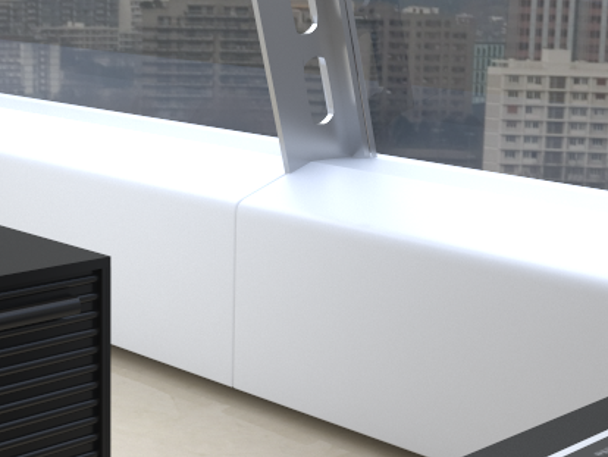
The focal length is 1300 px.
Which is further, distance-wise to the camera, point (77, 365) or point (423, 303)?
point (423, 303)

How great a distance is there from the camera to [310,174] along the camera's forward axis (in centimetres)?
400

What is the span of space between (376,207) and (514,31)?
62 centimetres

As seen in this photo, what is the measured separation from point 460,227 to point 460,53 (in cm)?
59

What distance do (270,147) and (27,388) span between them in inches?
92.1

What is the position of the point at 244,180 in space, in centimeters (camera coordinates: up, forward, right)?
(15, 406, -18)

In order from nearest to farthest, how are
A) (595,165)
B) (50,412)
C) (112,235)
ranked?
(50,412) < (595,165) < (112,235)

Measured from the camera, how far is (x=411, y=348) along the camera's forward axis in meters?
3.49

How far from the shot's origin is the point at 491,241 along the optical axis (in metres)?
3.34

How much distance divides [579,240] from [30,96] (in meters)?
2.97

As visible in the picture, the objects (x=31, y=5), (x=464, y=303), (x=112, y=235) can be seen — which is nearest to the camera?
(x=464, y=303)

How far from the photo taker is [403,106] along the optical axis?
158 inches

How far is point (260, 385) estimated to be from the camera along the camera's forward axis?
155 inches

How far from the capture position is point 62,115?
16.7 ft

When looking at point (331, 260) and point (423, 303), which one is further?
point (331, 260)

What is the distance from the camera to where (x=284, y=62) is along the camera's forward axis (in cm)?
394

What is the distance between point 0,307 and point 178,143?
8.07 ft

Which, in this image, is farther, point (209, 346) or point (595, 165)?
point (209, 346)

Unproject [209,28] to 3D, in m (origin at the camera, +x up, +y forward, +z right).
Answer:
(0.69, 4.51, -0.33)

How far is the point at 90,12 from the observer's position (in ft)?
16.3

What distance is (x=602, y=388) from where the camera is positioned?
308 cm

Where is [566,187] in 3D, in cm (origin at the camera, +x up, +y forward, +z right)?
(12, 369, 75)

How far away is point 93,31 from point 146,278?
1.22 m
